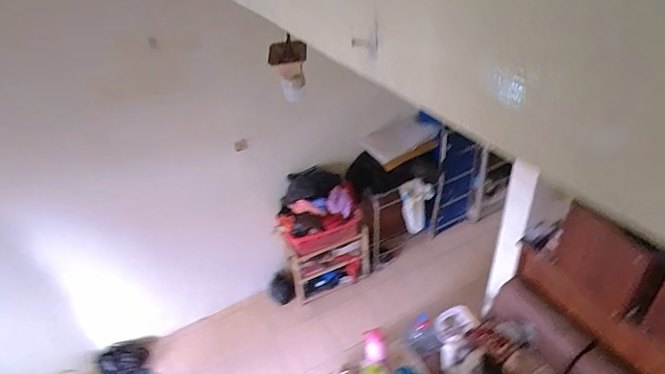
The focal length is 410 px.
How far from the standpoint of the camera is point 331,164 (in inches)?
107.80

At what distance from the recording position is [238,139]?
7.673ft

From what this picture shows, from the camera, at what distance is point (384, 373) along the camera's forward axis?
2.159 m

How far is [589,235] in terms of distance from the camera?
188.5 centimetres

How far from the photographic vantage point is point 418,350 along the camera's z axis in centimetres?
241.4

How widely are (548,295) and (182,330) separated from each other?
85.80 inches

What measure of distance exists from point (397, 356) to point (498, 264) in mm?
799

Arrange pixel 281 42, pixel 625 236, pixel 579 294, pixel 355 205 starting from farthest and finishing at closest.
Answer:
pixel 355 205 → pixel 579 294 → pixel 625 236 → pixel 281 42

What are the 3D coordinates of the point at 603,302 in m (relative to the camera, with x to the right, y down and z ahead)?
(1.229, 0.521, 1.879)

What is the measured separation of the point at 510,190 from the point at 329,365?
151.5 cm

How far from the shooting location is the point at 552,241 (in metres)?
2.143

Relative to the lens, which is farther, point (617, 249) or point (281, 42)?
point (617, 249)

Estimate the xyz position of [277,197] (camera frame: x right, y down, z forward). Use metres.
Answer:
(-0.355, 0.069, 2.663)

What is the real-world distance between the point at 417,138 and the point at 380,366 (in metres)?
1.476

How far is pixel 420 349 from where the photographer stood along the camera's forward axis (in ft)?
7.902

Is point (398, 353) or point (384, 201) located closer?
point (398, 353)

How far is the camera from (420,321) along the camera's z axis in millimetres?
2448

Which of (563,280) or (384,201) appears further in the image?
(384,201)

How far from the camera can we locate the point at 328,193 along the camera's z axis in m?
2.632

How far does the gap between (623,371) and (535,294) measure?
0.482 meters

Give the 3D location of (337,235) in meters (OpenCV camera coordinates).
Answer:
(0.036, 0.327, 2.773)

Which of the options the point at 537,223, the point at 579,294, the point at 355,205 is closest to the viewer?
the point at 579,294

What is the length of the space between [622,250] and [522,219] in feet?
1.845
